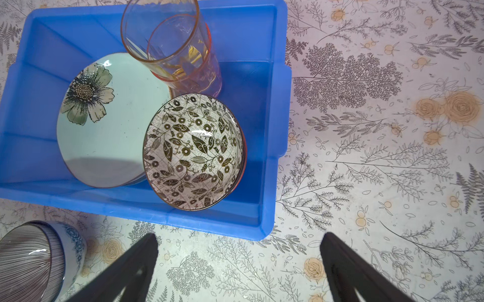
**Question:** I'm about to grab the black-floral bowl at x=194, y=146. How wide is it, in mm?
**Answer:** My estimate is 117 mm.

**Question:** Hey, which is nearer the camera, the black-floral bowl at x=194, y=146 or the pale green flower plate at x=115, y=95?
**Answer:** Going with the black-floral bowl.

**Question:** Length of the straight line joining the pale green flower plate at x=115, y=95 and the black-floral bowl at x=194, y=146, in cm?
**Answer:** They're about 17.2 cm apart.

